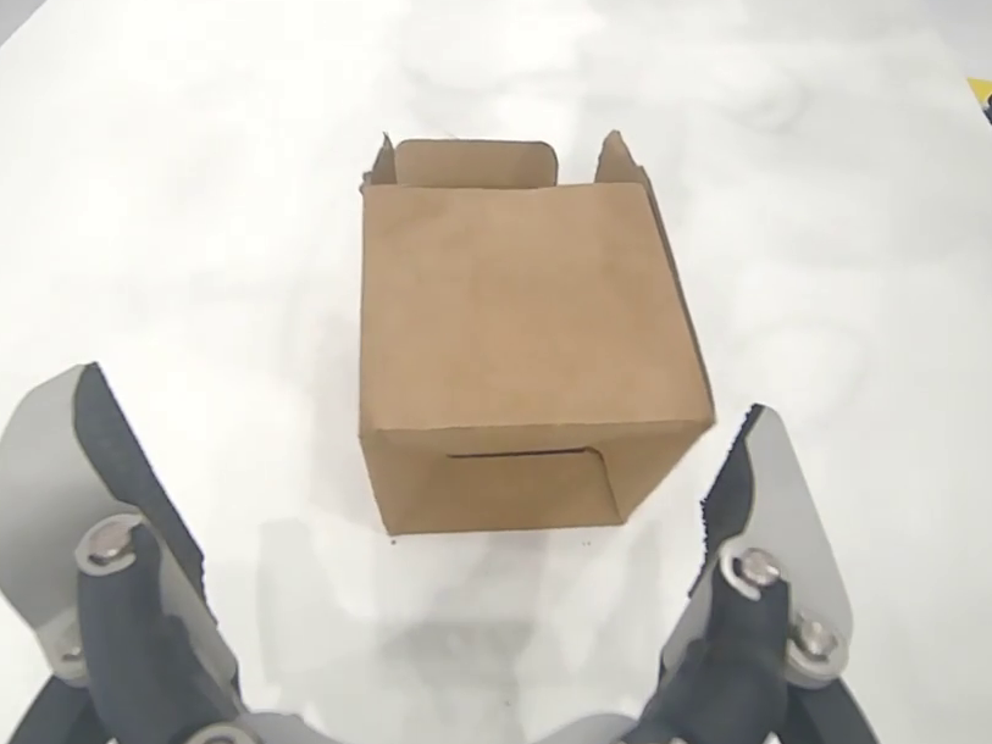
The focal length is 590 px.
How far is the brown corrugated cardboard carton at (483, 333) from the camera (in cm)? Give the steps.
True span ≈ 8.0 cm
Edges: (362, 338), (691, 327)
Span in the image = √((691 − 362)² + (338 − 327)²) = 329 px
Distance from the camera = focal length × true span ÷ span in the image = 590 × 8.0 ÷ 329 = 14.3 cm
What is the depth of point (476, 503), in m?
0.174
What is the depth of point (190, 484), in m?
0.203
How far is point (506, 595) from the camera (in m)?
0.186
